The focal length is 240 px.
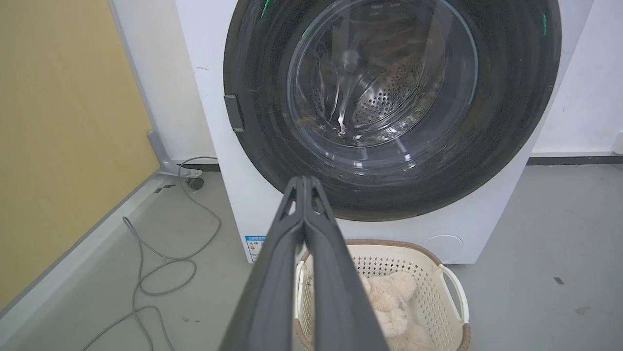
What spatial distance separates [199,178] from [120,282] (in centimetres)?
48.0

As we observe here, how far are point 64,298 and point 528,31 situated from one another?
3.829 feet

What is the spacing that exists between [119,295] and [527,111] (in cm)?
100.1

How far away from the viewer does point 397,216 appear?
48.1 centimetres

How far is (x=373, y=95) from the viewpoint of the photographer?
44.5 centimetres

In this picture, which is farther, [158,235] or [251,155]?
[158,235]

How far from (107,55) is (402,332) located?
1140 mm

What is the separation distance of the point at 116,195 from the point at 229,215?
0.41 metres

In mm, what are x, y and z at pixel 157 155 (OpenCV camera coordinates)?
(-665, -58, 1043)

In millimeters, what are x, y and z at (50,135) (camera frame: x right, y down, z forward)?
(-701, -90, 617)

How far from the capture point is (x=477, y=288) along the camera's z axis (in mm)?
581

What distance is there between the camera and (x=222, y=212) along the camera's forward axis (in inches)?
35.41

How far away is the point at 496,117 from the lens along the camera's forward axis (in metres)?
0.37

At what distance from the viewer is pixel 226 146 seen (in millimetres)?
460

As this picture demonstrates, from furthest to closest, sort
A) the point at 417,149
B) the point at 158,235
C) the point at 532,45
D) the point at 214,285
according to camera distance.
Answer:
the point at 158,235 → the point at 214,285 → the point at 417,149 → the point at 532,45

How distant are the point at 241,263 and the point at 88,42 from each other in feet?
2.73

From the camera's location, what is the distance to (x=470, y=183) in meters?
0.42

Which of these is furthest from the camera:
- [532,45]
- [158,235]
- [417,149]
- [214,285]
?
[158,235]

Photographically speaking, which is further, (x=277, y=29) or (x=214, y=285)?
(x=214, y=285)

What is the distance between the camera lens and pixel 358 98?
0.45m

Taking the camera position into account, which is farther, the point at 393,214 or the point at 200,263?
the point at 200,263

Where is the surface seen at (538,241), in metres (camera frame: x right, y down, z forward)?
(0.694, 0.219, 0.681)

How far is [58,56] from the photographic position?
0.62 meters
